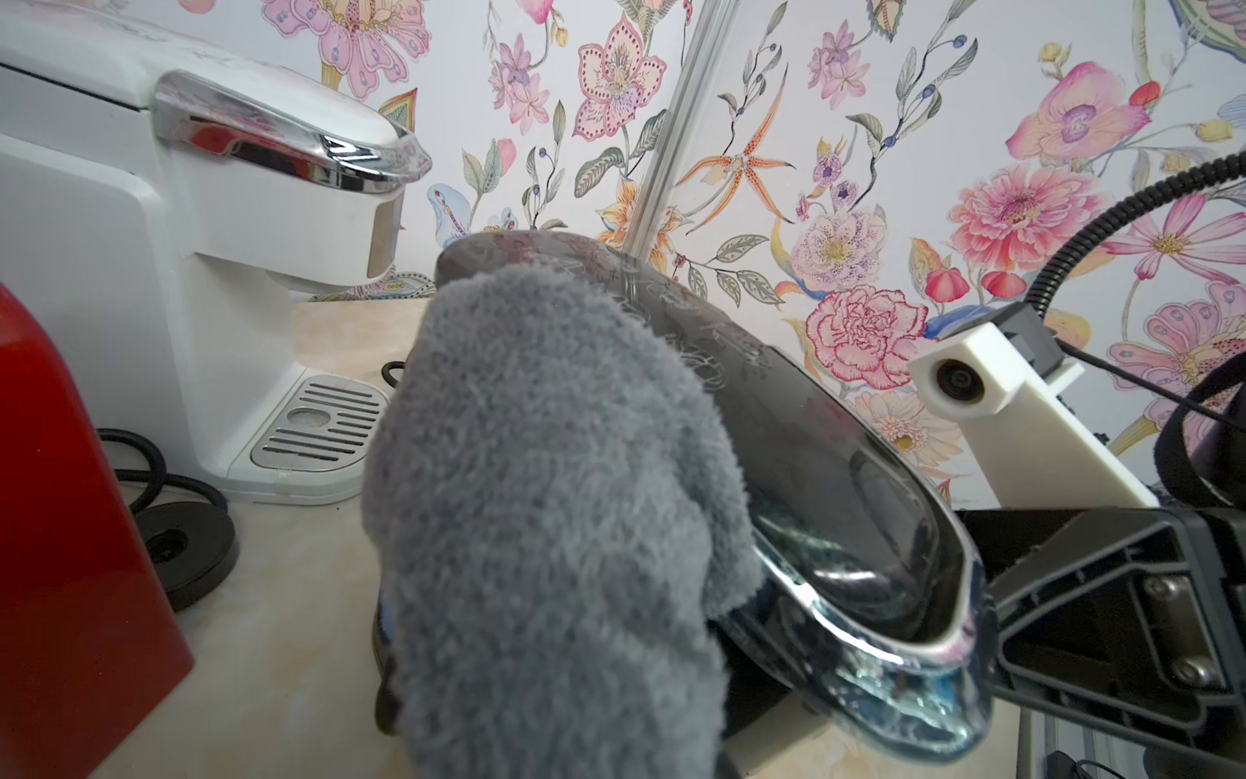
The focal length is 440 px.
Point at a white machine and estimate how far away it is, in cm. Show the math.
Pixel: (201, 185)
Opposite edges: (148, 437), (221, 50)
Apparent size = √((221 − 148)² + (437 − 50)²) = 394 px
Real size ≈ 20.5 cm
Distance from the camera = focal length × real size / apparent size = 440 × 20.5 / 394 = 22.9 cm
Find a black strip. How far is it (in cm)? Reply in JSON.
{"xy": [127, 106], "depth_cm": 18.7}
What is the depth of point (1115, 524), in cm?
14.0
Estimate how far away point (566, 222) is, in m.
0.714
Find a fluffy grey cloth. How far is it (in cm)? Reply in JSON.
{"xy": [513, 672], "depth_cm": 4.9}
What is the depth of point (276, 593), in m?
0.257
